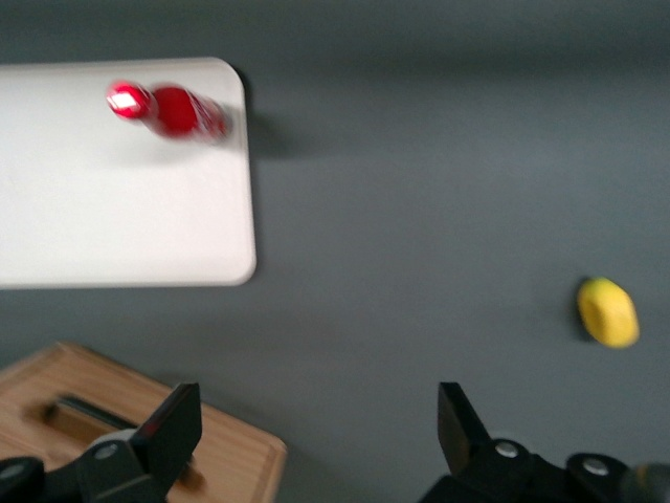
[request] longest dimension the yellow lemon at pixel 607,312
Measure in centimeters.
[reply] 8.5 cm
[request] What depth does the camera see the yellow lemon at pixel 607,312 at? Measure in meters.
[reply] 0.462 m
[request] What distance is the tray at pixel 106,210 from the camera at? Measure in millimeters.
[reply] 497 mm
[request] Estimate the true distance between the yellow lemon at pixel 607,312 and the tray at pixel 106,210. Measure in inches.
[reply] 24.1 in
